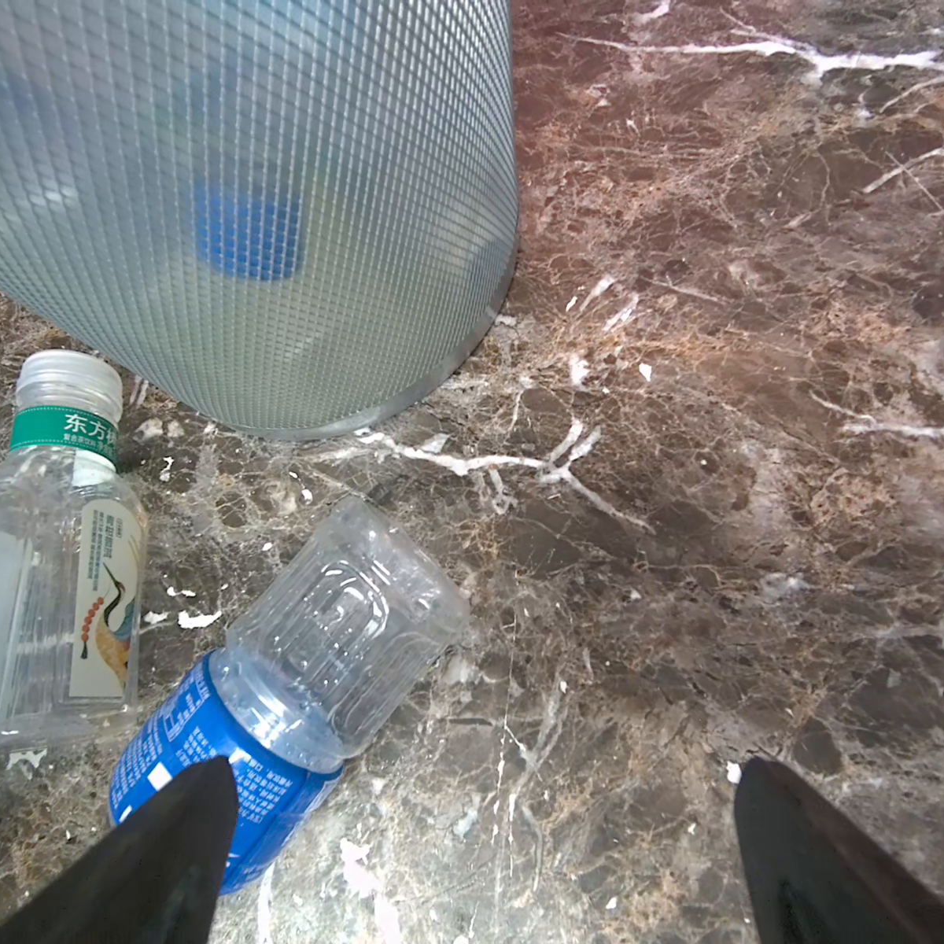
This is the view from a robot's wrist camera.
(1) From the camera's view, which side of the blue-labelled bottle at (285, 699), left or right, is nearer to the gripper?
A: right B: left
Solution: A
(2) In a 1x2 grid whose cells are indexed by decreasing x, which cell contains the green-collared bottle at (28, 643), column 0 or column 1?
A: column 1 B: column 0
Solution: A
